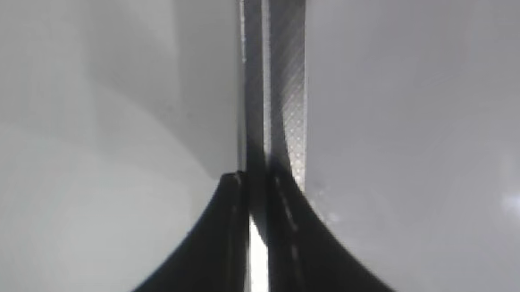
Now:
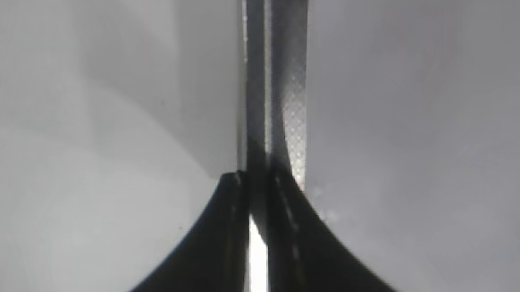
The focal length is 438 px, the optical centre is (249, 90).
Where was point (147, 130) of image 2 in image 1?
[154, 135]
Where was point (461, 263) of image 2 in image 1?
[473, 270]
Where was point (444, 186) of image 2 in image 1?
[454, 191]
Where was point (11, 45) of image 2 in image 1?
[20, 51]
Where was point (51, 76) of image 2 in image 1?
[60, 81]
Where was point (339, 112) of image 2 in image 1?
[346, 116]
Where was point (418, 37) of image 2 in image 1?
[425, 40]
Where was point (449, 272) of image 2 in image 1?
[461, 279]
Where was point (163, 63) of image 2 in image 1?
[170, 68]
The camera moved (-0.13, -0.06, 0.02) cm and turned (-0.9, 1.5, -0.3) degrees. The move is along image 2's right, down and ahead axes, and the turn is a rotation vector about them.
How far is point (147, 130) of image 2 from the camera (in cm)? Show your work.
In image 1: (154, 135)
Lens distortion: small
Without the rotation = (154, 135) rotated by (0.9, -1.5, 0.3) degrees = (142, 128)
Shift in x = 142 - 147 = -5 px, too small to triangulate
Estimated depth ≈ 11.6 cm
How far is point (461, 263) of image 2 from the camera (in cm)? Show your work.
In image 1: (473, 270)
Lens distortion: small
Without the rotation = (473, 270) rotated by (0.9, -1.5, 0.3) degrees = (456, 261)
Shift in x = 456 - 461 = -5 px, too small to triangulate
Estimated depth ≈ 14.0 cm
